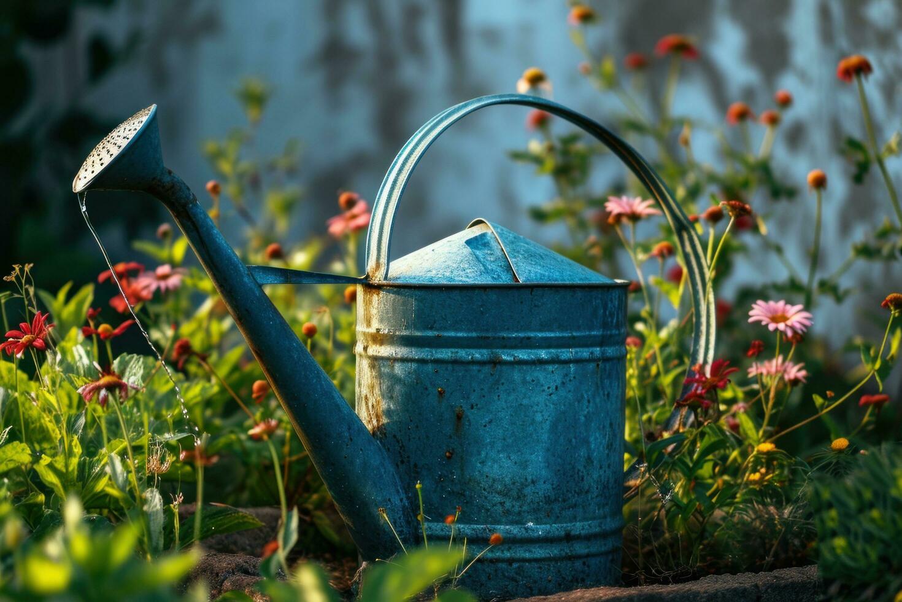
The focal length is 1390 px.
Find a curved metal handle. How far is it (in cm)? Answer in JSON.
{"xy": [604, 137], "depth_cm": 127.3}
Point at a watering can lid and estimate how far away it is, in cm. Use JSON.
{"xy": [489, 261], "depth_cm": 115.9}
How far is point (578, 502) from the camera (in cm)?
115.4
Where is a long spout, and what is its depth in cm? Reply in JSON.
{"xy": [275, 357], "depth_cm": 109.0}
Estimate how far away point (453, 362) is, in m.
1.127
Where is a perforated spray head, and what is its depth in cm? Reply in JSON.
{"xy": [124, 156], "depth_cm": 100.5}
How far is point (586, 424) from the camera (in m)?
1.155
